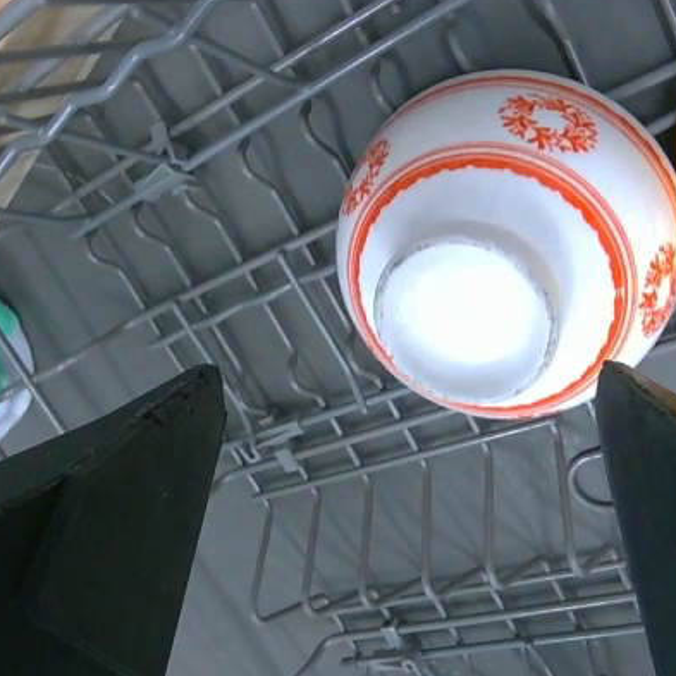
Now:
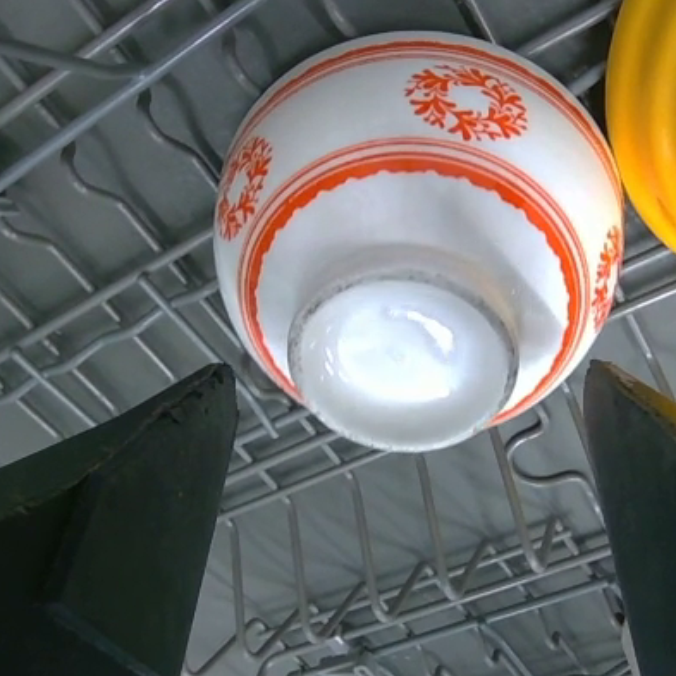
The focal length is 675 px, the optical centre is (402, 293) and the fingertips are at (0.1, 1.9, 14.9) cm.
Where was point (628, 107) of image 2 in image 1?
out of view
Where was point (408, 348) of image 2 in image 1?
[468, 306]
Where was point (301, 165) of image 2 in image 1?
[410, 158]
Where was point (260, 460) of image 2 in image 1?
[349, 435]
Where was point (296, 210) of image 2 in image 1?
[400, 191]
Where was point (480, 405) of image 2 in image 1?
[525, 368]
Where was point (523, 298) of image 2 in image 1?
[572, 283]
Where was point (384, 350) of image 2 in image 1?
[449, 305]
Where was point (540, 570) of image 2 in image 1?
[591, 598]
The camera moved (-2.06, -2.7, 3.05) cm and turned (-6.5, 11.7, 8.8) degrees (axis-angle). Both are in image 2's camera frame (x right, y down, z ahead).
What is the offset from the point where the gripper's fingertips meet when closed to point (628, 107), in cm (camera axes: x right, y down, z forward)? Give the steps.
Match in image 1: out of view, so can't triangulate
Estimated depth ~ 16.1 cm
Right of the camera = (x - centre x) * depth / focal length = (628 - 402) * 16.1 / 675 = 5.4 cm
Down from the camera = (y - centre y) * depth / focal length = (107 - 293) * 16.1 / 675 = -4.4 cm
From the fingertips = (right, down, depth) - fingertips = (5.4, -4.4, 16.1) - (0.1, 1.9, 14.9) = (5.3, -6.3, 1.2) cm
Is that point where the fingertips would close? no
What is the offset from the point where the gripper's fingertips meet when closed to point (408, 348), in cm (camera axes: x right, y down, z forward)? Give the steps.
Match in image 1: (468, 306)
Lens distortion: small
Corrected for the turn = (468, 306) rotated by (6.5, -11.7, -8.8) degrees = (325, 230)
Parallax in y = 230 - 348 = -118 px
Pixels from centre = 230 - 293 = -63 px
Depth = (focal length * move down - pixels from centre * move ahead) / parallax = (675 * (-2.7) - (-63) * 3.05) / (-118) = (-1822.5 - (-192.15)) / (-118) = -1630.35 / (-118) = 13.8 cm
Right of the camera = (x - centre x) * depth / focal length = (408 - 402) * 13.8 / 675 = 0.1 cm
Down from the camera = (y - centre y) * depth / focal length = (348 - 293) * 13.8 / 675 = 1.1 cm
From the fingertips = (right, down, depth) - fingertips = (0.1, 1.1, 13.8) - (0.1, 1.9, 14.9) = (0.0, -0.8, -1.1) cm
Is that point where the fingertips would close? maybe
